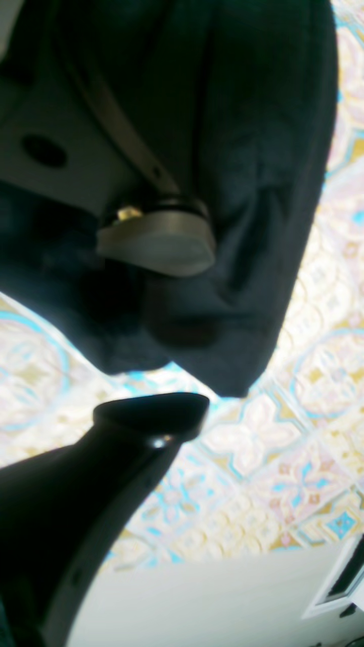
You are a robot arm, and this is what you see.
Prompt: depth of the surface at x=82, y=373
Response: roughly 17.8 cm

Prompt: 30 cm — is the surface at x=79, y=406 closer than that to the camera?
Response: yes

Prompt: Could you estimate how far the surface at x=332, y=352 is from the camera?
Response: roughly 21.6 cm

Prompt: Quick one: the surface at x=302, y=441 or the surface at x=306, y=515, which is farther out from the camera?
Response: the surface at x=306, y=515

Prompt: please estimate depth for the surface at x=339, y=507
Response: roughly 29.1 cm

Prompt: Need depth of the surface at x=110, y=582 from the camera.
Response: roughly 25.8 cm

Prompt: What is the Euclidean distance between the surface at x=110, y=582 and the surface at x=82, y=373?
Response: roughly 22.6 cm

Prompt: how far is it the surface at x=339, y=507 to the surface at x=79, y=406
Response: roughly 29.4 cm

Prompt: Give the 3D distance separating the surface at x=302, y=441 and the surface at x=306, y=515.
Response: roughly 10.4 cm

